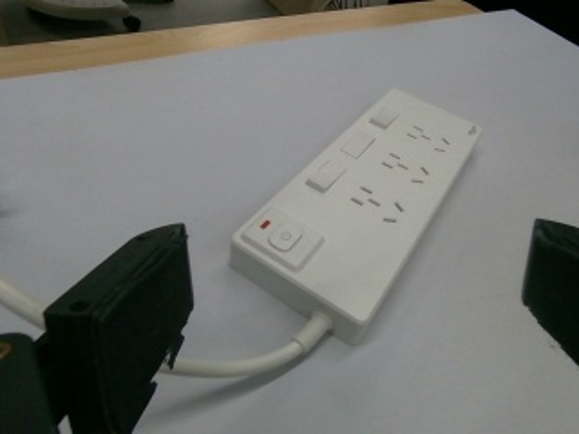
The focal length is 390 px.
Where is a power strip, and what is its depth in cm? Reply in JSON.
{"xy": [322, 246], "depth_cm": 21.6}
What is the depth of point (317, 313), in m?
0.203
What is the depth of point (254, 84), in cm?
35.6
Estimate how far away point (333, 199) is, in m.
0.240
